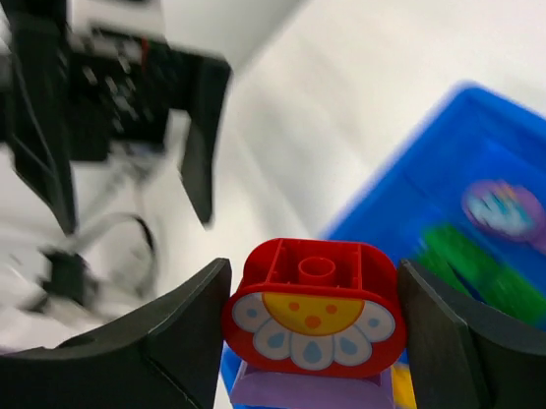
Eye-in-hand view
### check: width of the red half-round lego < 120mm?
yes

### From this vantage point, how far off is the purple block at [366, 397]? I need it in millimeters. Digits only.
140

